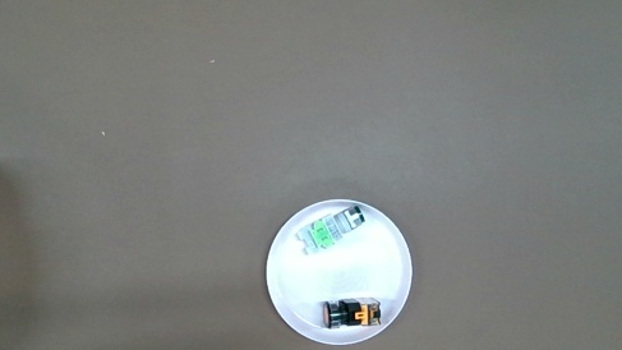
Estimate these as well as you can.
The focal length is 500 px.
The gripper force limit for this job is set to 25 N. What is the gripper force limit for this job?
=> 25 N
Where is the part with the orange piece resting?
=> It is on the round white plate.
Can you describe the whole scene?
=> A round white dish sits on a plain grey-brown surface. Two small switch-like parts lie in it, one grey with green and the other black with orange. The rest of the surface is almost empty apart from a couple of tiny pale specks.
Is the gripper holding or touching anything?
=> No gripper is visible
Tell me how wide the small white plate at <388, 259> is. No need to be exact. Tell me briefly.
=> Approximately 19 cm.
